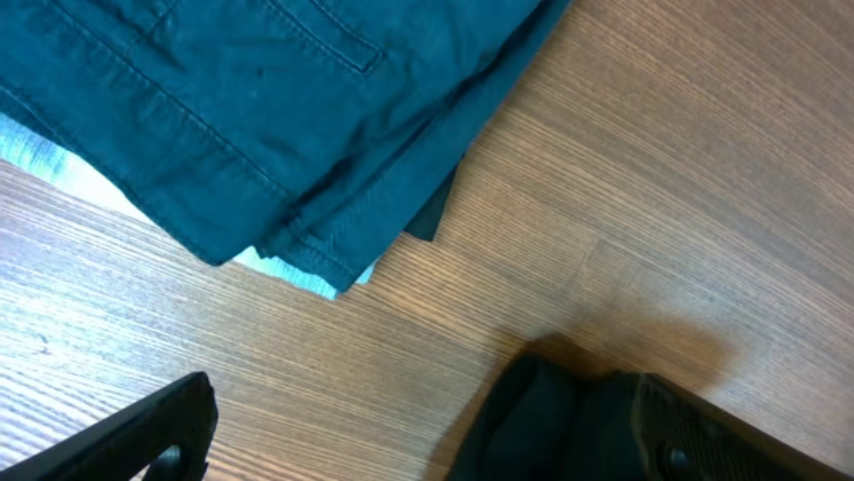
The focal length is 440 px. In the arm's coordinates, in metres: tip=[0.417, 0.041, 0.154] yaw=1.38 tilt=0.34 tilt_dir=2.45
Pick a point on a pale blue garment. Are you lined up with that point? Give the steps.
Pale blue garment: at (31, 152)
Going straight down, the gripper lands at: (380, 253)
Offset right in the picture ~ -0.163 m
Offset up in the picture ~ 0.055 m
Picture right, in the arm's axes = (cos(yaw), sin(yaw)) = (cos(1.38), sin(1.38)) = (0.190, 0.982)
Picture up, in the arm's axes = (-sin(yaw), cos(yaw)) = (-0.982, 0.190)
Move = offset right * picture right + offset up * picture up = -0.163 * (0.190, 0.982) + 0.055 * (-0.982, 0.190) = (-0.085, -0.150) m
Goal = tip + move = (0.417, 0.041) + (-0.085, -0.150) = (0.332, -0.109) m
Distance to move = sqrt((-0.085)**2 + (-0.150)**2) = 0.172 m
Lined up (within 0.02 m)? 0.172 >= 0.02, so no
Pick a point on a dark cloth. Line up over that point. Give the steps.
Dark cloth: at (276, 118)
Going straight down, the gripper lands at: (380, 253)
Offset right in the picture ~ -0.044 m
Offset up in the picture ~ 0.068 m
Picture right, in the arm's axes = (cos(yaw), sin(yaw)) = (cos(1.38), sin(1.38)) = (0.190, 0.982)
Picture up, in the arm's axes = (-sin(yaw), cos(yaw)) = (-0.982, 0.190)
Move = offset right * picture right + offset up * picture up = -0.044 * (0.190, 0.982) + 0.068 * (-0.982, 0.190) = (-0.075, -0.030) m
Goal = tip + move = (0.417, 0.041) + (-0.075, -0.030) = (0.342, 0.011) m
Distance to move = sqrt((-0.075)**2 + (-0.030)**2) = 0.081 m
Already lined up (within 0.02 m)? 0.081 >= 0.02, so no
